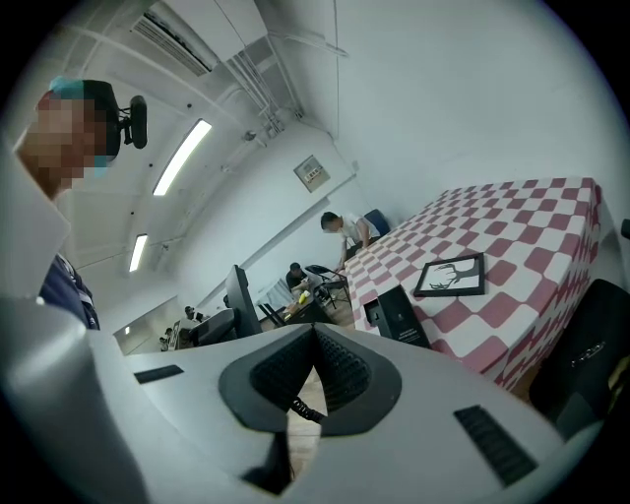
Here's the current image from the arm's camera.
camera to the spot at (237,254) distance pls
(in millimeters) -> 3050 mm
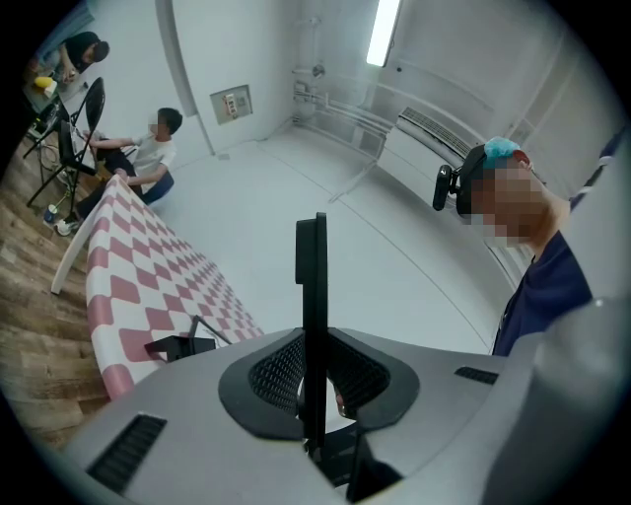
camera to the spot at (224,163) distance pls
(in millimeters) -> 1757 mm
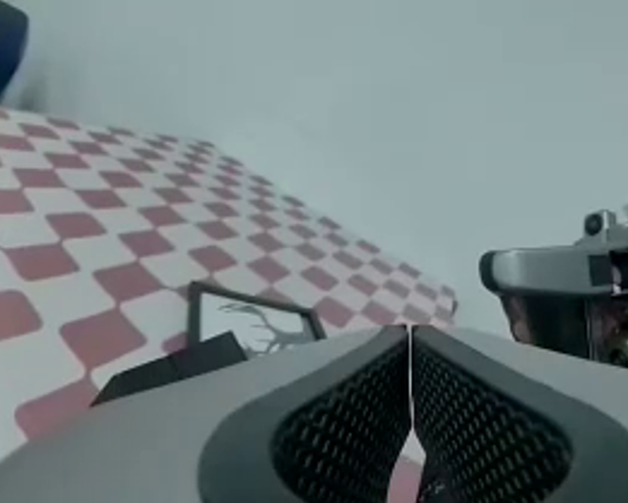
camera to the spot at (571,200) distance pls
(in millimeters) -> 855 mm
